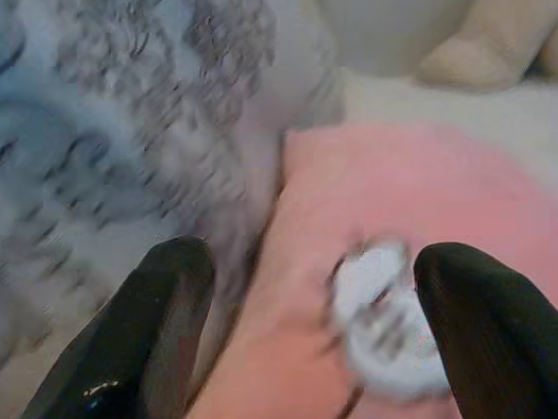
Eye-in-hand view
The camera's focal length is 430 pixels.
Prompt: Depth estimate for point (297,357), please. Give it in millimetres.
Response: Around 190 mm.

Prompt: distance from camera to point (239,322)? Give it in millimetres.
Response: Around 222 mm.

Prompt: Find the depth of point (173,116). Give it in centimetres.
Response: Around 21.8 cm.

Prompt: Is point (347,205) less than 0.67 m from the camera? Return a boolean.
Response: True

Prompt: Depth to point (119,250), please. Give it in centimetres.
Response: Around 16.9 cm.

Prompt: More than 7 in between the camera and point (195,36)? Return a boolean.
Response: True

